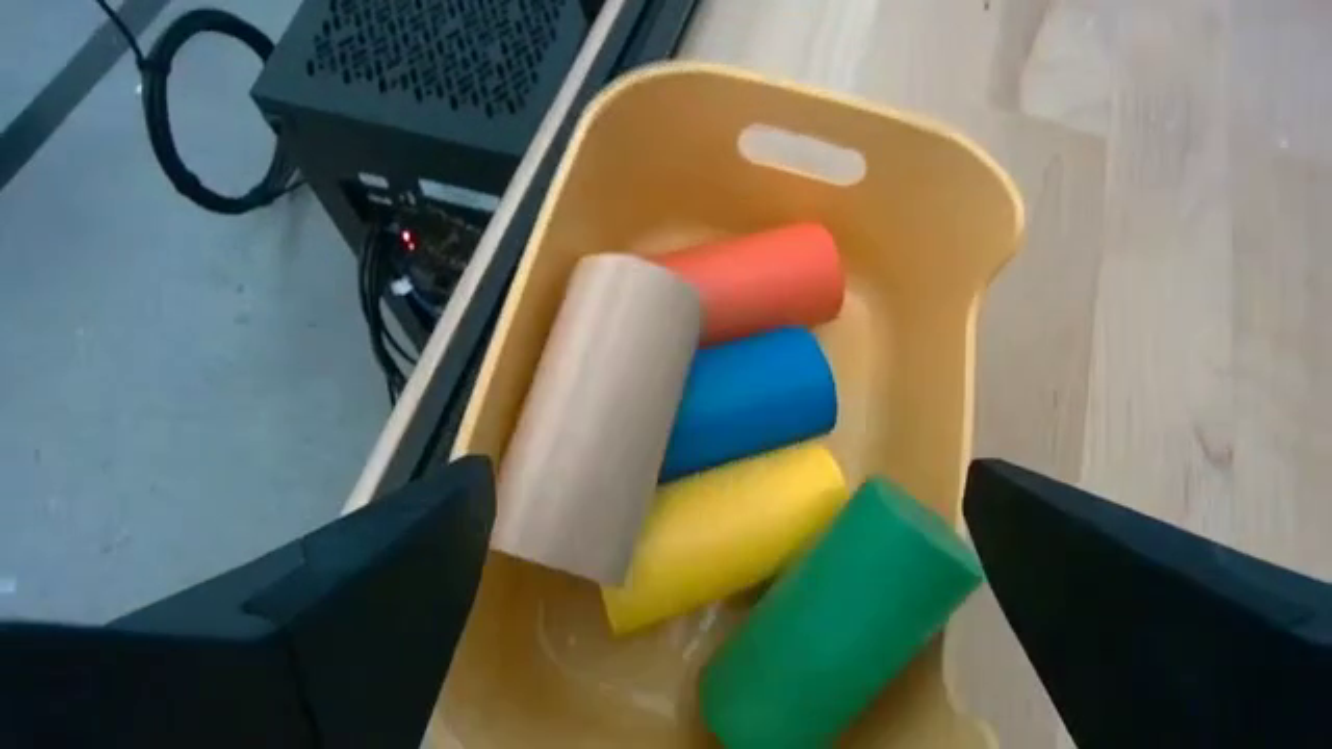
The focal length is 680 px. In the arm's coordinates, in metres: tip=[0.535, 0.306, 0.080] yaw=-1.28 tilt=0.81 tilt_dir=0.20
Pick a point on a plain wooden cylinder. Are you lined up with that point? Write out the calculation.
Plain wooden cylinder: pixel (579, 465)
Going straight down, the gripper lands at: (707, 542)
Offset right in the image ≈ -0.025 m
Offset up in the image ≈ 0.006 m
Image right, in the arm's axes = (cos(yaw), sin(yaw)) = (cos(-1.28), sin(-1.28)) = (0.287, -0.958)
Image up, in the arm's axes = (-sin(yaw), cos(yaw)) = (0.958, 0.287)
Move = offset right × image right + offset up × image up = -0.025 × (0.287, -0.958) + 0.006 × (0.958, 0.287) = (-0.001, 0.026) m
Target = tip + move = (0.535, 0.306) + (-0.001, 0.026) = (0.534, 0.332) m
Distance to move = √((-0.001)² + 0.026²) = 0.026 m
Lined up (within 0.02 m)? 0.026 ≥ 0.02, so no
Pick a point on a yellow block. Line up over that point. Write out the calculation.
Yellow block: pixel (737, 517)
Going straight down, the gripper lands at: (707, 542)
Offset right in the image ≈ 0.007 m
Offset up in the image ≈ 0.005 m
Image right, in the arm's axes = (cos(yaw), sin(yaw)) = (cos(-1.28), sin(-1.28)) = (0.287, -0.958)
Image up, in the arm's axes = (-sin(yaw), cos(yaw)) = (0.958, 0.287)
Move = offset right × image right + offset up × image up = 0.007 × (0.287, -0.958) + 0.005 × (0.958, 0.287) = (0.007, -0.005) m
Target = tip + move = (0.535, 0.306) + (0.007, -0.005) = (0.542, 0.301) m
Distance to move = √(0.007² + (-0.005)²) = 0.009 m
Lined up before moving (within 0.02 m)? 0.009 < 0.02, so yes
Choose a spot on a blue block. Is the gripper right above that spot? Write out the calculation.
Blue block: pixel (760, 388)
Going straight down, the gripper lands at: (707, 542)
Offset right in the image ≈ 0.013 m
Offset up in the image ≈ 0.035 m
Image right, in the arm's axes = (cos(yaw), sin(yaw)) = (cos(-1.28), sin(-1.28)) = (0.287, -0.958)
Image up, in the arm's axes = (-sin(yaw), cos(yaw)) = (0.958, 0.287)
Move = offset right × image right + offset up × image up = 0.013 × (0.287, -0.958) + 0.035 × (0.958, 0.287) = (0.037, -0.002) m
Target = tip + move = (0.535, 0.306) + (0.037, -0.002) = (0.572, 0.304) m
Distance to move = √(0.037² + (-0.002)²) = 0.037 m
Lined up (within 0.02 m)? 0.037 ≥ 0.02, so no
